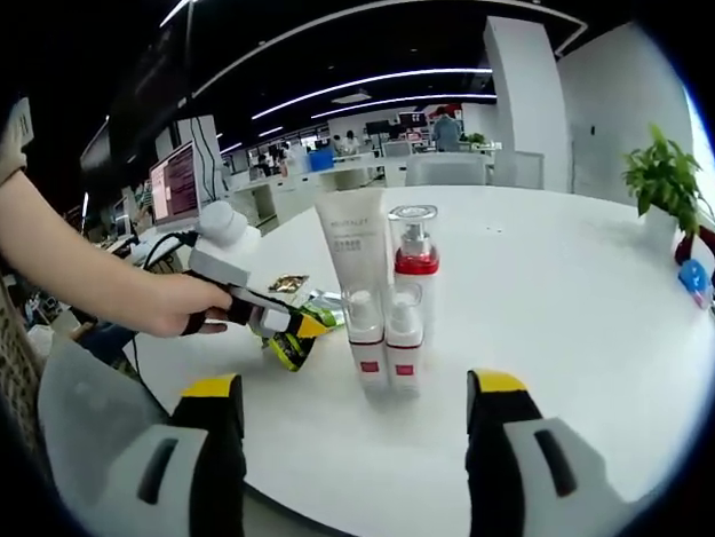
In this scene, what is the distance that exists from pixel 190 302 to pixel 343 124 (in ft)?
19.624

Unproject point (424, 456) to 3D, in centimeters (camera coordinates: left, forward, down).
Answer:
(-5.8, 15.2, 15.9)

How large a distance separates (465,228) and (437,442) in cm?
50.0

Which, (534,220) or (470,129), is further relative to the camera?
(470,129)

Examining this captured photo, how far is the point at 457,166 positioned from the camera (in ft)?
3.478

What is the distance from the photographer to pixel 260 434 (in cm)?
18.7

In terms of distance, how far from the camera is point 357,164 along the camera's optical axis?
2602mm

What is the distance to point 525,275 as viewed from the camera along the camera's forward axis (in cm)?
33.9

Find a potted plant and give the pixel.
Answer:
[666, 178]

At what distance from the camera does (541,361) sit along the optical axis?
19.8 cm

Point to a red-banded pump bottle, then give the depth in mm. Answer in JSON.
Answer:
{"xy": [414, 252], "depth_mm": 187}

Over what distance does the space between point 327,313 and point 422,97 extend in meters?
5.866

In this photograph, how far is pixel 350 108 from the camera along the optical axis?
186.41 inches

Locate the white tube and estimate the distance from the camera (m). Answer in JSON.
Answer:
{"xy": [351, 241], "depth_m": 0.203}

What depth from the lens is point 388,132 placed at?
4.349 m

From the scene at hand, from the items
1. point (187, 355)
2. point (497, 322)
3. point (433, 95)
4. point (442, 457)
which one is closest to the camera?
point (442, 457)

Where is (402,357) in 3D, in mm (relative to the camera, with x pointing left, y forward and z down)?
(-35, 177, 70)

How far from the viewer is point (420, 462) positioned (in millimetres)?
148

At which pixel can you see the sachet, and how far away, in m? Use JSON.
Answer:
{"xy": [287, 352], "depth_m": 0.265}

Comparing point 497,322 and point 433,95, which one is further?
point 433,95

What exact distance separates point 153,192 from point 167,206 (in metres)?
0.128
